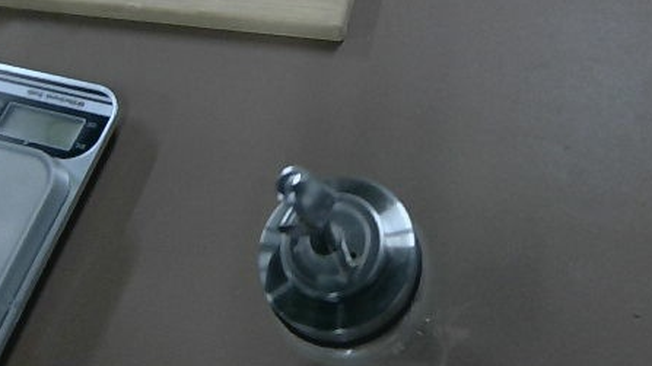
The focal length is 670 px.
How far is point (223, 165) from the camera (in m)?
0.41
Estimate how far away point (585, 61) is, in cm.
42.7
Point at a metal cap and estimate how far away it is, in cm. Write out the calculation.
Pixel: (359, 269)
Edge pixels: (322, 344), (355, 180)
Size in the image = √((355 − 322)² + (344 − 180)²) = 167 px
Actual size ≈ 5.7 cm
Depth = focal length × actual size / size in the image = 670 × 5.7 / 167 = 22.9 cm
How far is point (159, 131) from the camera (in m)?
0.42
